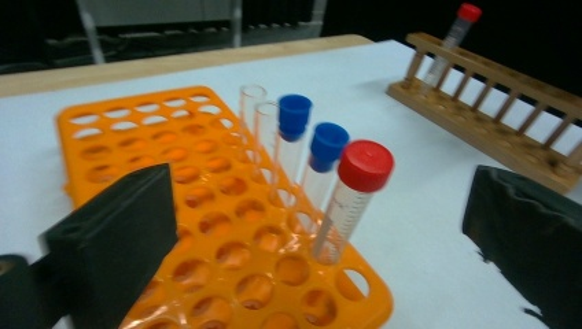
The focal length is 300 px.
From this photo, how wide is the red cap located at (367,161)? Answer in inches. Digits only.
0.7

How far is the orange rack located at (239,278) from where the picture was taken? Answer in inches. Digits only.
5.8

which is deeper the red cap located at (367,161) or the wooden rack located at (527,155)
wooden rack

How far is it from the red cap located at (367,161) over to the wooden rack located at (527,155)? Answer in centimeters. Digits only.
32.9

